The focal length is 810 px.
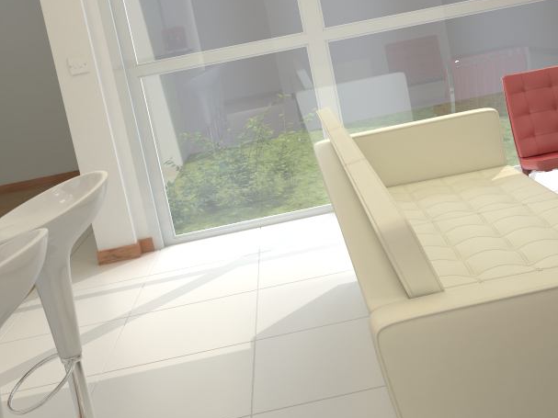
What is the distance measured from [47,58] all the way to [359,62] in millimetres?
5152

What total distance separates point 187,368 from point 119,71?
251 centimetres

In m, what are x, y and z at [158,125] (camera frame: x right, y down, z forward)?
(-0.82, -0.58, 5.63)

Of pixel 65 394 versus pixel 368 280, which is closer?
pixel 368 280

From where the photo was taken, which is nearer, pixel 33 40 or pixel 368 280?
pixel 368 280

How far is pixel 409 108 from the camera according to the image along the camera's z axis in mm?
5618

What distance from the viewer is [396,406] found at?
1778 millimetres

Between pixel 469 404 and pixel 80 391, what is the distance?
148 centimetres

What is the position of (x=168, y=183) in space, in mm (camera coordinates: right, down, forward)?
(-760, -183, 5720)

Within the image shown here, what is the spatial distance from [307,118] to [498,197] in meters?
2.26

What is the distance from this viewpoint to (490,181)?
3.92 meters

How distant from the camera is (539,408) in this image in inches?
70.2

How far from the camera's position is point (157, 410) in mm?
3336

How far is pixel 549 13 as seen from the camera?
17.9 feet

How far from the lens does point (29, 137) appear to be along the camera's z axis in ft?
31.8

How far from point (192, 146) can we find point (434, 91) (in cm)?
173

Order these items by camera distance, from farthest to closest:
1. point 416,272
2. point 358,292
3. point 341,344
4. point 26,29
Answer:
point 26,29
point 358,292
point 341,344
point 416,272

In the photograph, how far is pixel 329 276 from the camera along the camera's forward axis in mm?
4430

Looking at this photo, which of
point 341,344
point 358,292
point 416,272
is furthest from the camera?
point 358,292

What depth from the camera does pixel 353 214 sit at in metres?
2.63

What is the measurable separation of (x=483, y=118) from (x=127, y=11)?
2.62 m

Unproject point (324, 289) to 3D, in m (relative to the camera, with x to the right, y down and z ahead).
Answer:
(0.23, 0.41, 4.25)

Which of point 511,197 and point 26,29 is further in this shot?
point 26,29
